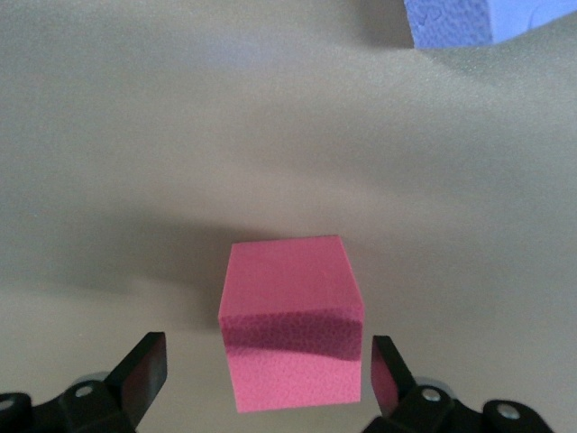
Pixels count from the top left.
How far apart sideways are the gripper tips and the purple block at x=486, y=23, and in what direction in mm? A rough figure will do.
Answer: Right 69 mm.
What's the camera depth reading for the purple block at x=486, y=23 in mm? A rough figure will do.
Answer: 104 mm.
Is the purple block at x=486, y=23 higher or lower than the gripper's aim point in the wrist camera, and by what distance in mm? A rough figure will do.
Answer: Up 126 mm.
